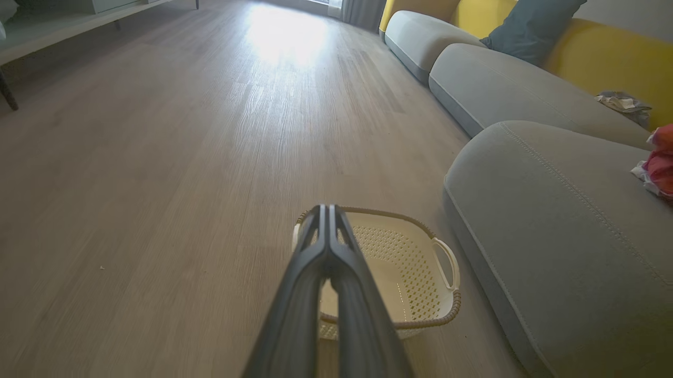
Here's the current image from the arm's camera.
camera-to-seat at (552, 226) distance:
445 mm
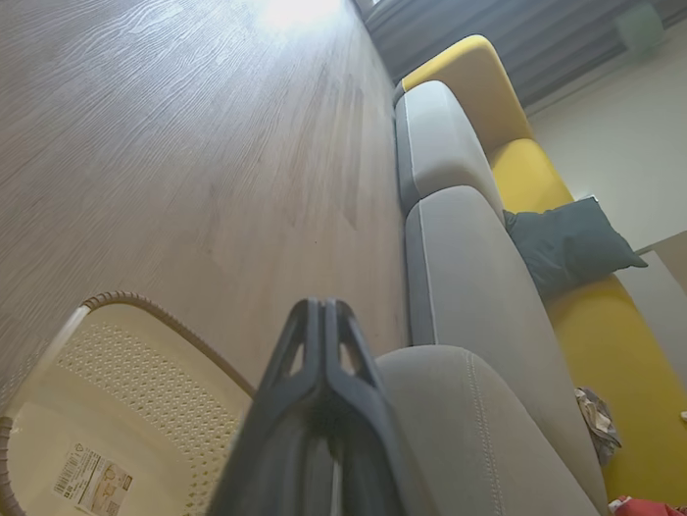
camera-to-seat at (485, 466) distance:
593 mm
